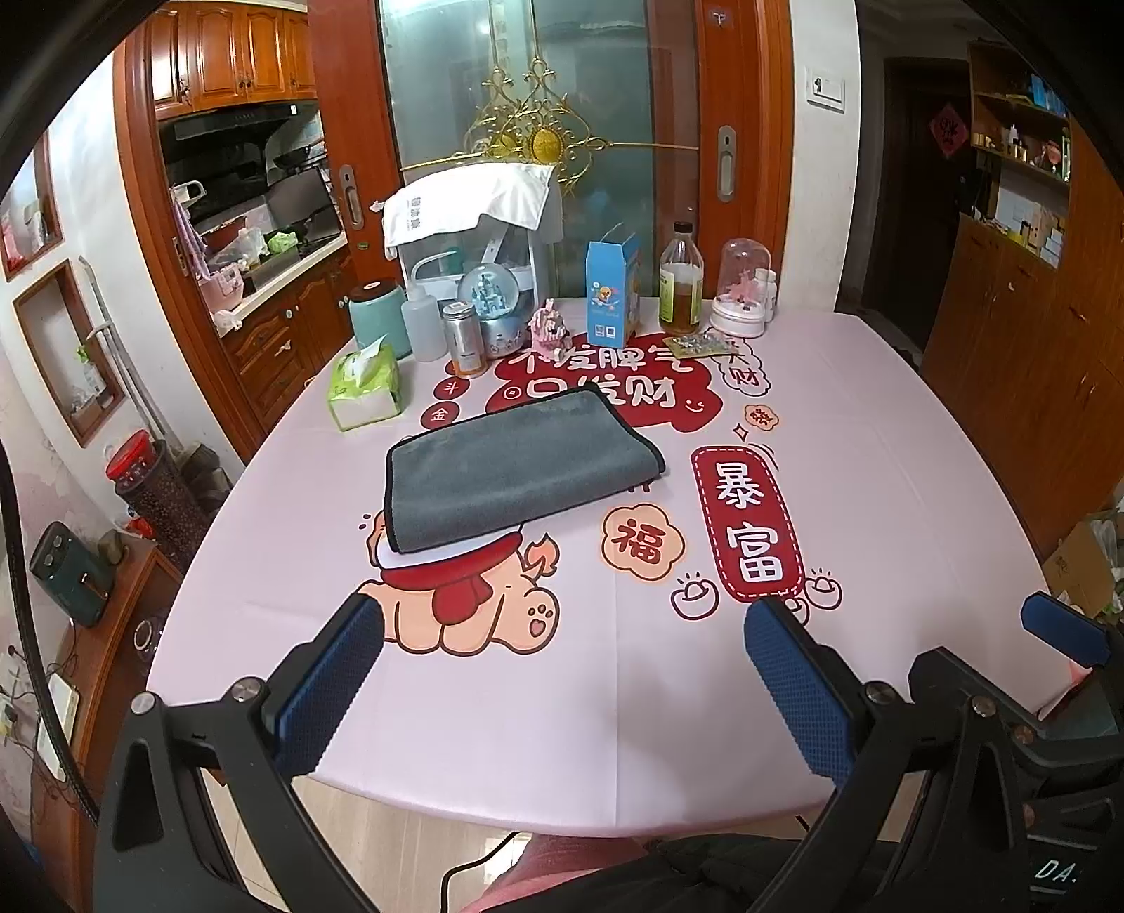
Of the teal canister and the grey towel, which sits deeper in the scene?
teal canister

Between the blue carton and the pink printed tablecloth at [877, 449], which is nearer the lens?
pink printed tablecloth

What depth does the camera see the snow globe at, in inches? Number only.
25.1

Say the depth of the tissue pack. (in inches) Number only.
21.8

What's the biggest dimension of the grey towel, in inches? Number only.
11.7

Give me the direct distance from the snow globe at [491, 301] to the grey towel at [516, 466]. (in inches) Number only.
12.3

